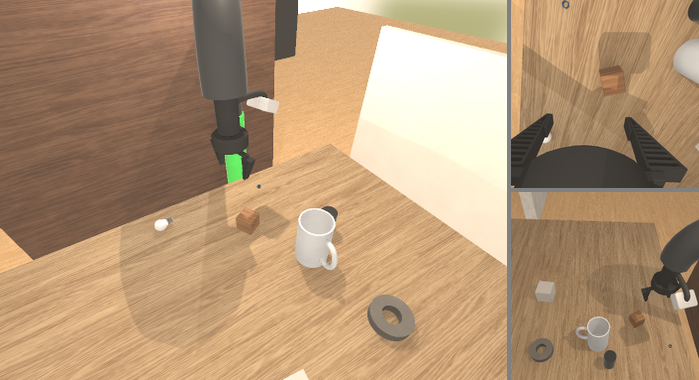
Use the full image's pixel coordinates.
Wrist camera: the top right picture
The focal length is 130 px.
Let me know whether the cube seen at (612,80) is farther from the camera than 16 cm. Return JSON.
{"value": true}
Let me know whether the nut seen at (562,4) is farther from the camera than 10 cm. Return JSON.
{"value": true}
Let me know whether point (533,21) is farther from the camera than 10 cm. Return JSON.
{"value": true}
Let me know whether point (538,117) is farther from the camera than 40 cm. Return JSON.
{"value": false}
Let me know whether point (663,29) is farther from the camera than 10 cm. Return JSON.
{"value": true}
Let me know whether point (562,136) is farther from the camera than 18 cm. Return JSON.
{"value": true}
